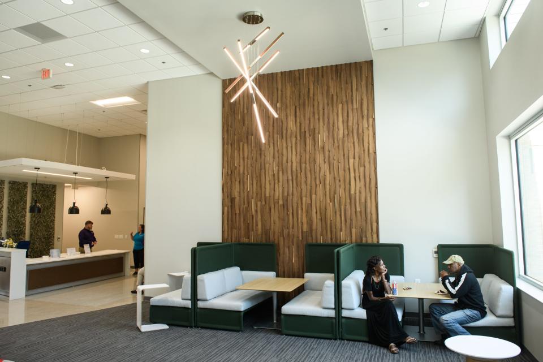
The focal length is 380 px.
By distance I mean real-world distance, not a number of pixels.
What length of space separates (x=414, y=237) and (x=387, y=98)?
7.89ft

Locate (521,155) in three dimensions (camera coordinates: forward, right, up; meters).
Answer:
(5.26, 3.42, 0.34)

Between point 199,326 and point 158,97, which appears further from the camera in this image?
point 158,97

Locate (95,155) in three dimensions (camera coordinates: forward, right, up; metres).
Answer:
(13.24, -6.05, 0.87)

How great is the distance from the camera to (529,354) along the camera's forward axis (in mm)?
4500

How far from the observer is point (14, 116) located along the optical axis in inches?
417

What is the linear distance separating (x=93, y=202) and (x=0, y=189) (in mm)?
2971

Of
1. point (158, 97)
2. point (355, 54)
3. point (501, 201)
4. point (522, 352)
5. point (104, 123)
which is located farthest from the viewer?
point (104, 123)

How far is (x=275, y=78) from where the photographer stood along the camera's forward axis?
7375mm

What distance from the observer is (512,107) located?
4754 millimetres

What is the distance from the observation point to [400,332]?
4.84m

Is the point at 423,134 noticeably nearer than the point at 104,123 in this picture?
Yes

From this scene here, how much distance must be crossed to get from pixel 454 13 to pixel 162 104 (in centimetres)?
568

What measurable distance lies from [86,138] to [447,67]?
36.7ft

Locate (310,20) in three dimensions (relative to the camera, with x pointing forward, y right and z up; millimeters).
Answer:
(5383, 550, 2245)

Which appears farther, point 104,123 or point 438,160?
point 104,123

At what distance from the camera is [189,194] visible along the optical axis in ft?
25.6

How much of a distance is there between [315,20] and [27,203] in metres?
10.4

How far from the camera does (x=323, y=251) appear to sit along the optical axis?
6.68m

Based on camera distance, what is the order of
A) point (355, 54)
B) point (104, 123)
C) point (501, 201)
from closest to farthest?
1. point (501, 201)
2. point (355, 54)
3. point (104, 123)

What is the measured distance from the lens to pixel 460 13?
554 centimetres

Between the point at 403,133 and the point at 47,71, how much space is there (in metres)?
6.75

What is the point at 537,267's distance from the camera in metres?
4.79
